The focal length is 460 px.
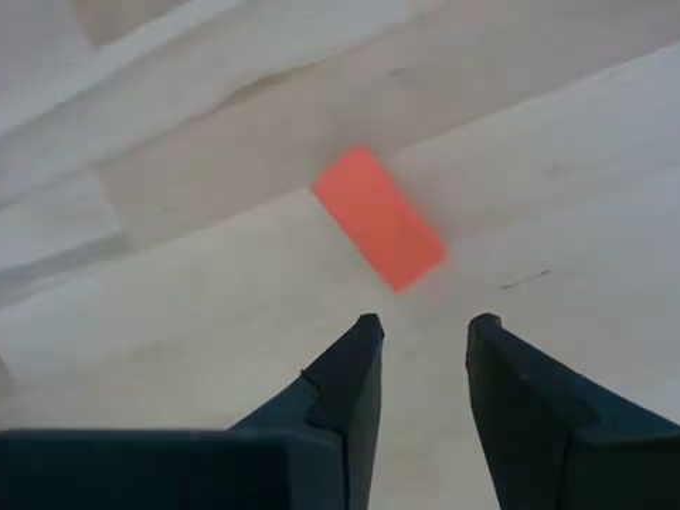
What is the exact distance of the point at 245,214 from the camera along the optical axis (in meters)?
0.215

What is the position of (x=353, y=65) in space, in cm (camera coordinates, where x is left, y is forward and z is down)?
(-0.6, 19.5, -8.0)

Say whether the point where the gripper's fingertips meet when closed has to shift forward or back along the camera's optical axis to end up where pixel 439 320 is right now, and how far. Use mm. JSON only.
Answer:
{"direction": "forward", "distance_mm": 101}

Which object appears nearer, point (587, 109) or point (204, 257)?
point (587, 109)

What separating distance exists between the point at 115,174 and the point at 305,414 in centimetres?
19.8

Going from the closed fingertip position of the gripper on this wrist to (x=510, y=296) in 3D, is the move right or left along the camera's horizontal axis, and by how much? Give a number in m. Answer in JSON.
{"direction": "right", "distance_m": 0.059}

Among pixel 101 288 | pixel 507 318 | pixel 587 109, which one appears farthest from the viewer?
pixel 101 288

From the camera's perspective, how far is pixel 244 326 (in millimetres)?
226

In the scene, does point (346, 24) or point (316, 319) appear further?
point (316, 319)

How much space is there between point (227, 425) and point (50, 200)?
0.461 ft

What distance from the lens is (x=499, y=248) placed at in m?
0.198

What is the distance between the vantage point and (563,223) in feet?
0.629

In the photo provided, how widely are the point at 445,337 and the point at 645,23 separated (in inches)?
6.06

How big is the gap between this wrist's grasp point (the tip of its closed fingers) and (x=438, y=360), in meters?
0.112

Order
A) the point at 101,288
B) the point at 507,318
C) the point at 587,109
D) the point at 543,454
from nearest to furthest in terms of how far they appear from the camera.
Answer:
the point at 543,454 → the point at 587,109 → the point at 507,318 → the point at 101,288

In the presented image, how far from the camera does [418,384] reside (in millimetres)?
217

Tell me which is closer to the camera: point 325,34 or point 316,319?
point 325,34

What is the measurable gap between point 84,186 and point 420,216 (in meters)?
0.159

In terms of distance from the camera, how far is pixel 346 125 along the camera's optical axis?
0.656 ft

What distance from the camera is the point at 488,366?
82 millimetres

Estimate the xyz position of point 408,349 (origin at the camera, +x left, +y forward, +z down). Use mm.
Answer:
(-33, 214, 45)

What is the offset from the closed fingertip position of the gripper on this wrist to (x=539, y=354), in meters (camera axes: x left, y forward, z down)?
(-0.017, -0.029, -0.002)

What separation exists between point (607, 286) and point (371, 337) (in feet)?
0.496

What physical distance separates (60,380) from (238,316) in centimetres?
10.7

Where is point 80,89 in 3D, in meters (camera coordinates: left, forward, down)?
(0.118, 0.217, -0.075)

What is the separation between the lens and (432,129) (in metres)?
0.194

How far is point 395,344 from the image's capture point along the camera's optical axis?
8.46 inches
